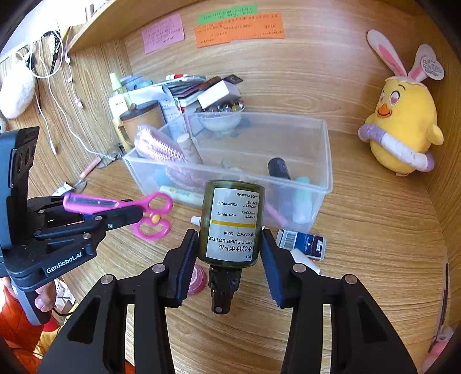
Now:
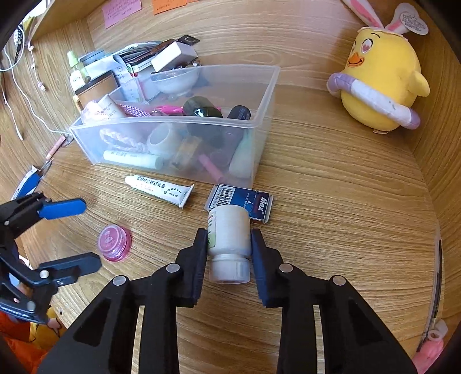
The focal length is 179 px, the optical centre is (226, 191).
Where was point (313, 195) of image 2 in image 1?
[353, 236]
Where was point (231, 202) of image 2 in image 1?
[295, 244]
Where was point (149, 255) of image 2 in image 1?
hidden
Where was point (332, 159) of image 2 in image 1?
[365, 204]
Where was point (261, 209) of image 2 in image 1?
[318, 249]
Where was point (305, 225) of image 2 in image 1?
[348, 260]
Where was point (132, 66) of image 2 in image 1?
[179, 100]
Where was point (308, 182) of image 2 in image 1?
[349, 226]
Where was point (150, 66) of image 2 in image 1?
[196, 101]
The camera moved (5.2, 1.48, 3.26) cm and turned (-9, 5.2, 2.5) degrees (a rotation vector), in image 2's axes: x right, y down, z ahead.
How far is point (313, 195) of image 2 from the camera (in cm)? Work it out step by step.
In image 1: (353, 236)
Lens distortion: too large to triangulate
Depth by eye ≈ 14.9 cm
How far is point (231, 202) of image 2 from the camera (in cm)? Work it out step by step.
In image 1: (295, 244)
Lens distortion: too large to triangulate
Depth by eye ≈ 14.7 cm
